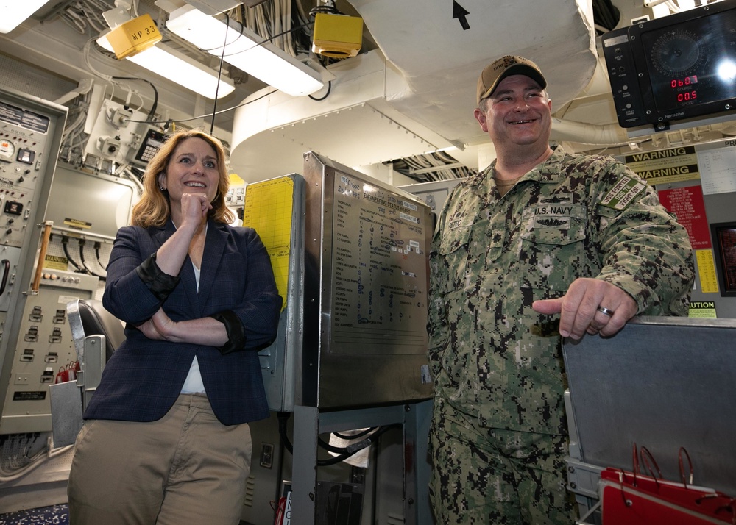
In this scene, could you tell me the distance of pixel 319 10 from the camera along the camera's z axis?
2.64 meters

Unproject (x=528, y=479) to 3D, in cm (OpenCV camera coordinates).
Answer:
(45, 61, 133)

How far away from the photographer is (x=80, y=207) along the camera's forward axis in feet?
15.2

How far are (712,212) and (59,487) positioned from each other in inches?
198

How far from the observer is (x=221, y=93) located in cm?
370

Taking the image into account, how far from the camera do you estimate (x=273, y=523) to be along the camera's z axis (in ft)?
8.13

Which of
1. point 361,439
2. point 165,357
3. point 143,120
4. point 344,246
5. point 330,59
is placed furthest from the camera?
point 143,120

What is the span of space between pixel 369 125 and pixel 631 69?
183 centimetres

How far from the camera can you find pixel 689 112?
217cm

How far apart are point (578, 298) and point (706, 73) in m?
1.94

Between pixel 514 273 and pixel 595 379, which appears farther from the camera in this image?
pixel 514 273

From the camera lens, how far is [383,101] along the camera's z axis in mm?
3305

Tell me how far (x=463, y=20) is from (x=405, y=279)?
133 cm

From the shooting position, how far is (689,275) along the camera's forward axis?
3.51 feet

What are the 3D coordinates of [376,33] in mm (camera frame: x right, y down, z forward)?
(45, -1220, 2518)

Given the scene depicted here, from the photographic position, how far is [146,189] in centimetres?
175

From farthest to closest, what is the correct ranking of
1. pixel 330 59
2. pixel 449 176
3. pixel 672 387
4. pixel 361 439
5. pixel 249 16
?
pixel 449 176
pixel 330 59
pixel 249 16
pixel 361 439
pixel 672 387

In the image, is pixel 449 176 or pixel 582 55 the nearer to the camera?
pixel 582 55

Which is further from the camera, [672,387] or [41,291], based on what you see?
[41,291]

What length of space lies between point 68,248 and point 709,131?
5.56m

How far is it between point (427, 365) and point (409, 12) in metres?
1.72

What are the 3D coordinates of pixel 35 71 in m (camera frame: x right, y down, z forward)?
(-3.27, -1.88, 4.66)

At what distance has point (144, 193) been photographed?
1779mm
